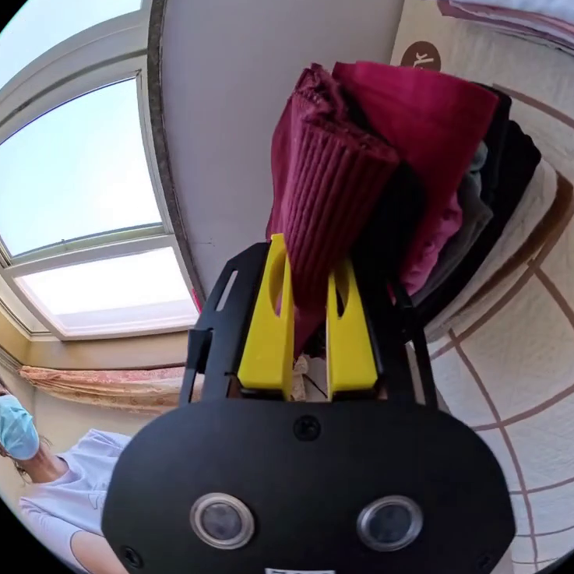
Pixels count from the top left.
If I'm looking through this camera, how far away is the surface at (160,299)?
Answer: About 47.1 inches.
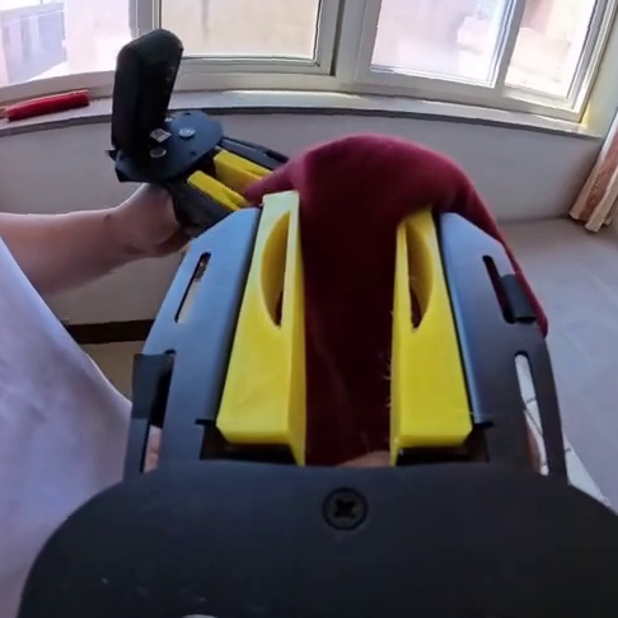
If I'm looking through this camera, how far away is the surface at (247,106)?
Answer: About 36.7 inches.
